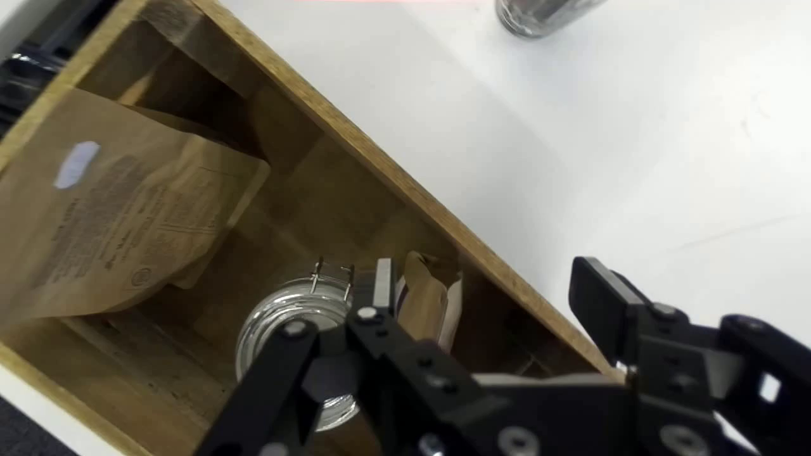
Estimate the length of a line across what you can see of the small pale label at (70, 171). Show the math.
True size: about 2.6 cm
Endpoints: (59, 188), (91, 141)
Size in the image = sqrt((91 - 59)^2 + (188 - 141)^2) = 57 px
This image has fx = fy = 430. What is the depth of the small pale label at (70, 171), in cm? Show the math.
Distance from the camera = focal length * true size / size in the image = 430 * 2.6 / 57 = 19.6 cm
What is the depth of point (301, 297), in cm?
27.5
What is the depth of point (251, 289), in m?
0.370
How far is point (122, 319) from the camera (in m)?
0.314
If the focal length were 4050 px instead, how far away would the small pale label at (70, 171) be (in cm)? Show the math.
Distance from the camera = focal length * true size / size in the image = 4050 * 2.6 / 57 = 184.7 cm
